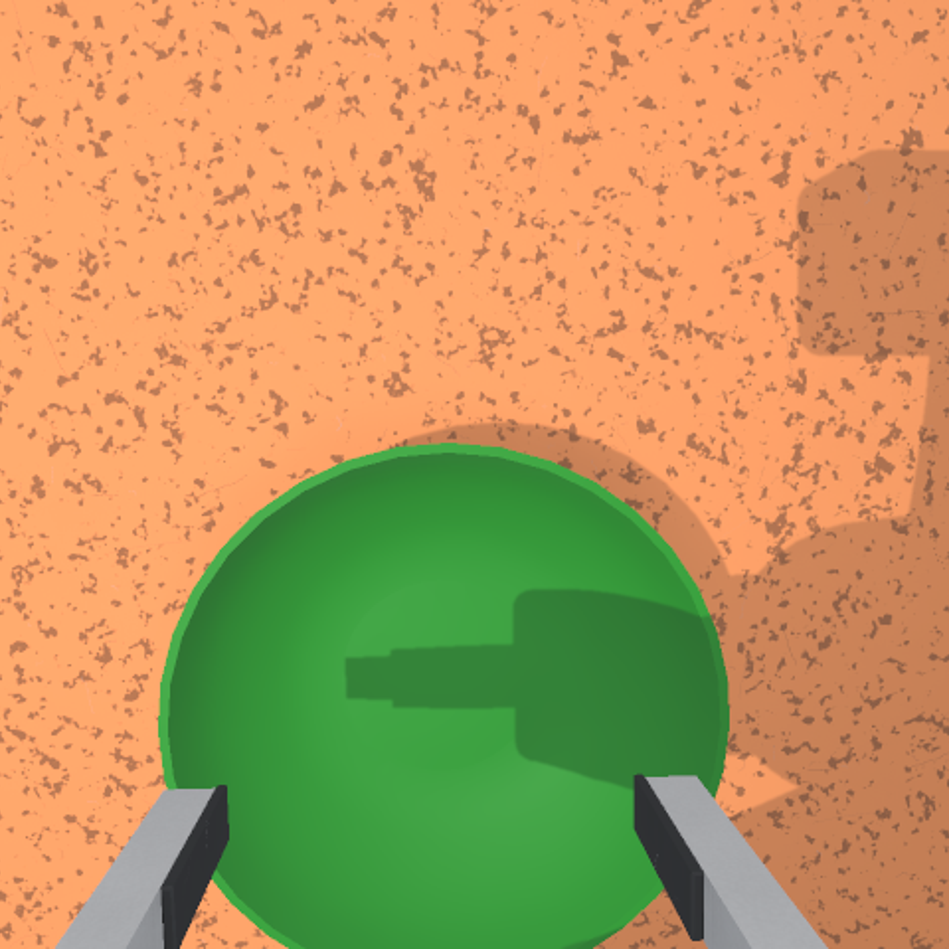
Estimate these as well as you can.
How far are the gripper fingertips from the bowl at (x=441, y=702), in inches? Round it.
3

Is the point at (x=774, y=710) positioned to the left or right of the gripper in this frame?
right

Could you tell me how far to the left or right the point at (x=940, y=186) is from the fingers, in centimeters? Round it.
18 to the right

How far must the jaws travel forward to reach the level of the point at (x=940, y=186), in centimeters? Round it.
9

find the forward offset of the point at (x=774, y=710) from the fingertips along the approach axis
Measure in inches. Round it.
4

